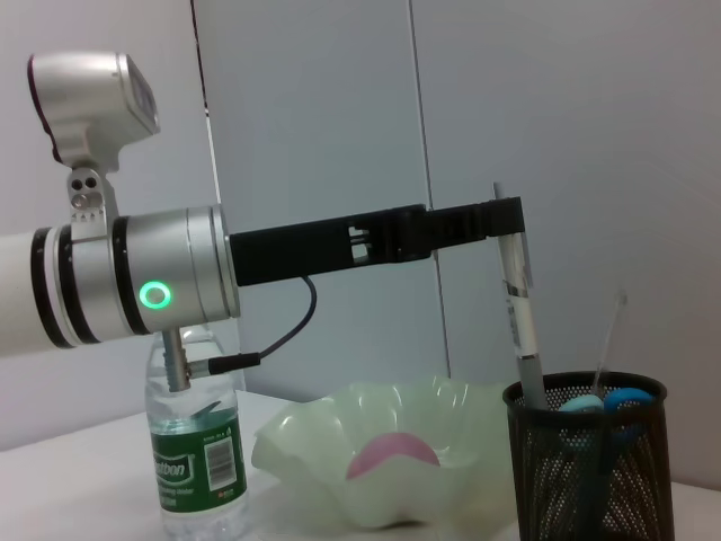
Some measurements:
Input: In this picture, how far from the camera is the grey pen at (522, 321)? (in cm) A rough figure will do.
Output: 36 centimeters
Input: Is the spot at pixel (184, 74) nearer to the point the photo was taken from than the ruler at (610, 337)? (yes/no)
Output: No
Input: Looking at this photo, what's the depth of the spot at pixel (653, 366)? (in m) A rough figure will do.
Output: 0.48 meters
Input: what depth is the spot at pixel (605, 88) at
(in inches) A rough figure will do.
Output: 19 inches
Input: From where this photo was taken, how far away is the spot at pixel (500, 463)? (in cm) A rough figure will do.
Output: 45 centimeters
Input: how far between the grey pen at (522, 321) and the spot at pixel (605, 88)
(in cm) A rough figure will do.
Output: 21 centimeters
